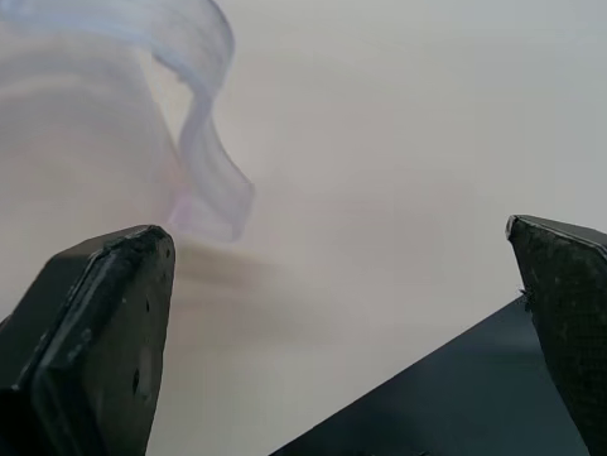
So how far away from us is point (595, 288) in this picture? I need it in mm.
Approx. 70 mm
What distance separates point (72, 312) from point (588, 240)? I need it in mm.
Approx. 73 mm
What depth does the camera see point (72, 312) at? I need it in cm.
Approx. 6.2 cm
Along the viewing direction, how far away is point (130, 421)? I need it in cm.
Approx. 7.0 cm
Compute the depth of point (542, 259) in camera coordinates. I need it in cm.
Approx. 8.7 cm
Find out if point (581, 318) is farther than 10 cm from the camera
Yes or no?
No
